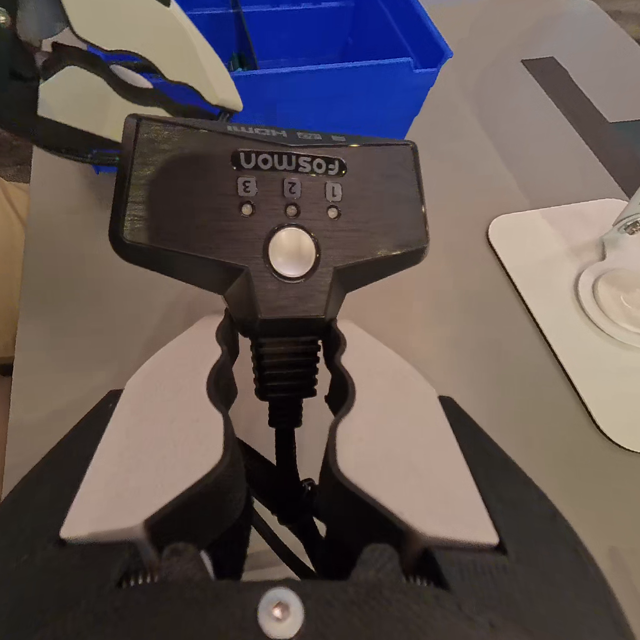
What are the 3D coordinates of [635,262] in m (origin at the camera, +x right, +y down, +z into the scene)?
(0.275, -0.048, 0.380)

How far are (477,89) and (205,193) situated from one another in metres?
0.504

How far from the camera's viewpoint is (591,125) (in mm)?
491

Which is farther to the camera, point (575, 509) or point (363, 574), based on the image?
point (575, 509)

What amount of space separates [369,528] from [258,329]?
0.066m

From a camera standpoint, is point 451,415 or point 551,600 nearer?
point 551,600

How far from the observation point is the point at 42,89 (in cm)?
16.2

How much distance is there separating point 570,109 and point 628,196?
0.450 feet

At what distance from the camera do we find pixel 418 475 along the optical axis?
0.238 ft

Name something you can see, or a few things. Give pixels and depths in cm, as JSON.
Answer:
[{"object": "ribbed strain relief", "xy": [285, 368], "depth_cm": 12.2}]

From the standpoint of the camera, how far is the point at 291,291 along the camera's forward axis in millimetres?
115

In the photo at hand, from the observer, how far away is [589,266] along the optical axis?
369 millimetres

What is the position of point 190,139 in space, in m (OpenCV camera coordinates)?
(-0.038, -0.050, 0.109)

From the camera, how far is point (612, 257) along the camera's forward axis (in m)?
0.379

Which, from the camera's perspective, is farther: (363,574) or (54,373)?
(54,373)

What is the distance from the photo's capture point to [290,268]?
0.115m

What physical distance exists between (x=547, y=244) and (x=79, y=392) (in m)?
0.416

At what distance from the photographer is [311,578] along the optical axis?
0.212 metres
